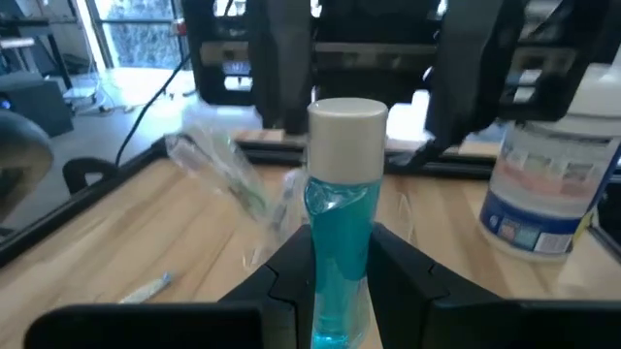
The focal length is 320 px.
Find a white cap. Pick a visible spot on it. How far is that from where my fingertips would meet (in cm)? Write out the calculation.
Where the fingertips would meet: at (341, 232), depth: about 11.0 cm
White cap: at (345, 119), depth: about 8.5 cm
Ahead = object depth - fingertip depth = 8.5 - 11.0 = -2.5 cm
Right of the fingertips: about -0.1 cm
Down from the fingertips: about -3.5 cm
Straight-line distance = sqrt(ahead^2 + right^2 + down^2) = sqrt((-2.5)^2 + (-0.1)^2 + (-3.5)^2) = 4.3 cm
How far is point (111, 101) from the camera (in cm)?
377.2
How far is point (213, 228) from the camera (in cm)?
43.3
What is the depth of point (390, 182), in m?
0.544
